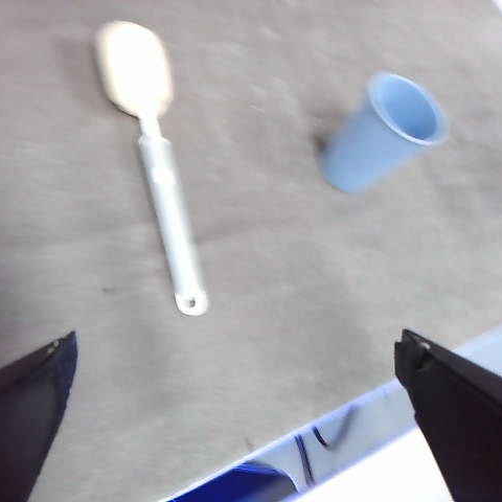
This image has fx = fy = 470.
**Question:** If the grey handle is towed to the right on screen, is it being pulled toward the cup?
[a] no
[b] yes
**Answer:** b

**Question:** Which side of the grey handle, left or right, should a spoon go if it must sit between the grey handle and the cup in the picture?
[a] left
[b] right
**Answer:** b

